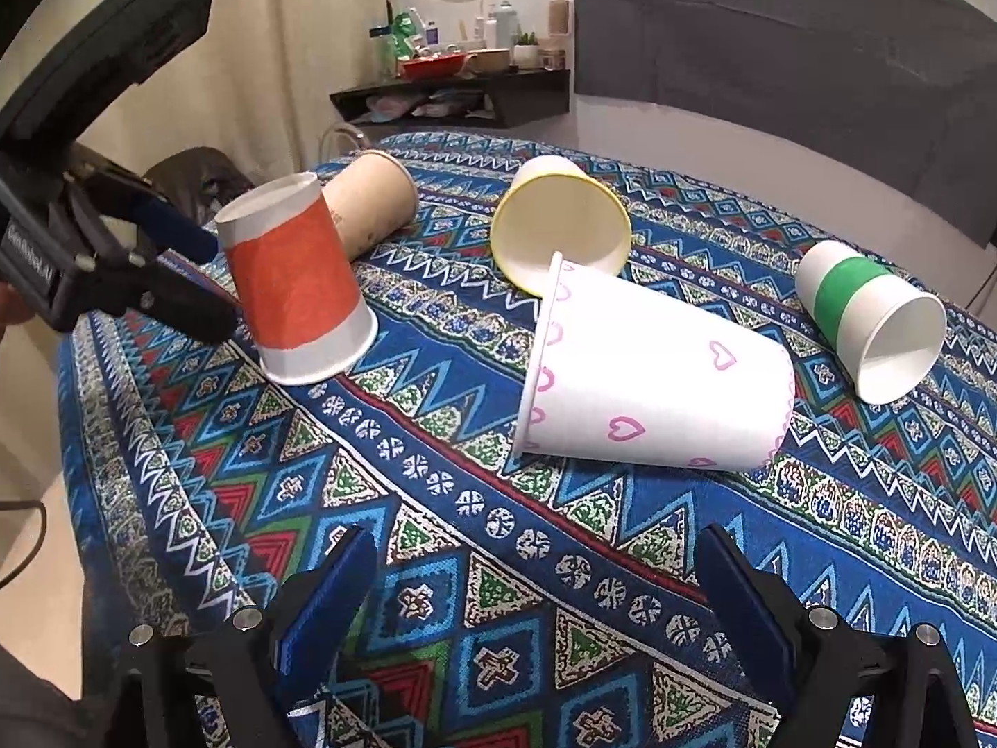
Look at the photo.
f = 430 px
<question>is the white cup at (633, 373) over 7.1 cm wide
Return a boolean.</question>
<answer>False</answer>
